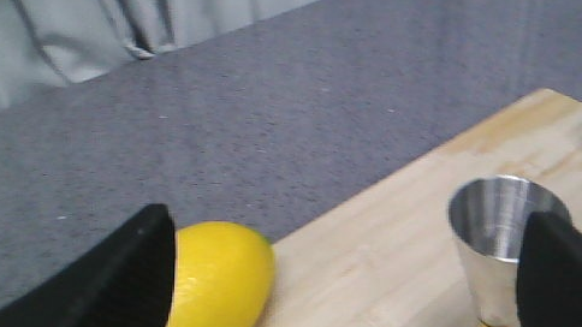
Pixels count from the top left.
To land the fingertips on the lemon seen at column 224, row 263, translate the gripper 6.0cm left, 11.5cm down and 14.6cm forward.
